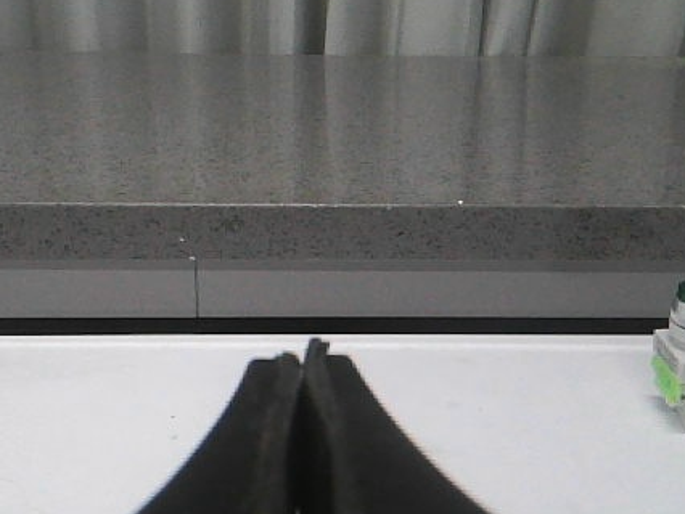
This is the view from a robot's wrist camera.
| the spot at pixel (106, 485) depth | 402 millimeters. |
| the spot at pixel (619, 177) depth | 573 millimeters. |
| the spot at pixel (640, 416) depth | 473 millimeters. |
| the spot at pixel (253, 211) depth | 508 millimeters. |
